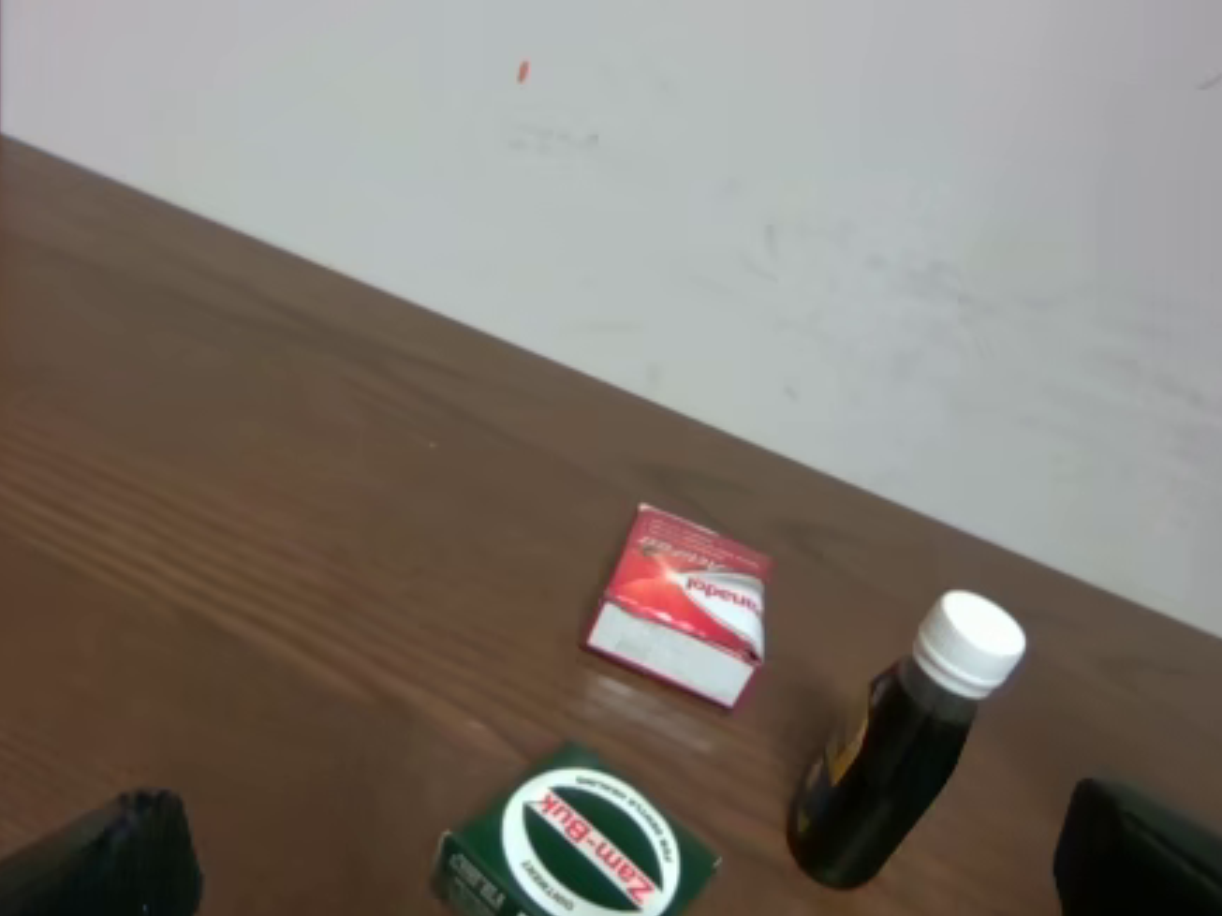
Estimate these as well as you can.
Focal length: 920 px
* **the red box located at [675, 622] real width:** 2.6 inches
